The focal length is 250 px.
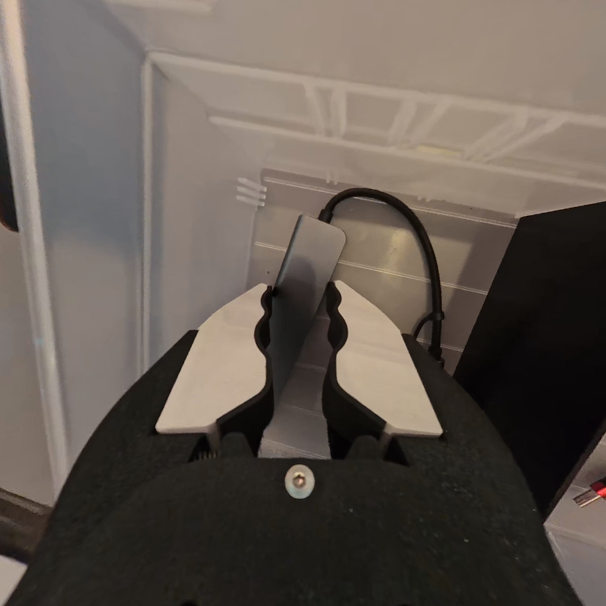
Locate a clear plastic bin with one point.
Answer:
(196, 196)

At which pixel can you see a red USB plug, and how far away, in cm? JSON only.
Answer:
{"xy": [590, 495], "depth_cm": 15.1}

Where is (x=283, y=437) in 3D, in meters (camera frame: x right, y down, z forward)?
(-0.014, 0.096, 0.181)

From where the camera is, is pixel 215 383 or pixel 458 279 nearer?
pixel 215 383

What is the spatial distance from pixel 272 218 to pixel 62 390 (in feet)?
0.372

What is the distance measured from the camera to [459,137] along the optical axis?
0.068 meters

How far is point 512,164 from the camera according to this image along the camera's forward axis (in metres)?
0.076

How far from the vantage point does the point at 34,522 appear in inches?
21.20

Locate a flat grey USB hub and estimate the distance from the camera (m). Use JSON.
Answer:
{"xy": [308, 255], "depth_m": 0.131}

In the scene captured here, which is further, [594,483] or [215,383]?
[594,483]

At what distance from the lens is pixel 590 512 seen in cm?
16.0

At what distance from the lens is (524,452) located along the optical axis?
9.2 cm

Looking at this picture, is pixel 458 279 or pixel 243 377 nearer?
pixel 243 377

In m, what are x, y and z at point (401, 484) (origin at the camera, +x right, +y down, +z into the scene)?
(0.019, 0.035, 0.049)

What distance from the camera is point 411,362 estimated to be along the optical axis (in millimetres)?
82

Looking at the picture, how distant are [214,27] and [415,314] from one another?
138mm

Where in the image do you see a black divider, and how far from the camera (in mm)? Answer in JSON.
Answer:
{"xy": [531, 328], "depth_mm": 100}

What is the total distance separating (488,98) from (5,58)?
87 mm

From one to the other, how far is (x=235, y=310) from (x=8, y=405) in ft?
0.898

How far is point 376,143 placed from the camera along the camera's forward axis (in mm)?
80

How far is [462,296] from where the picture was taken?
13.7 centimetres
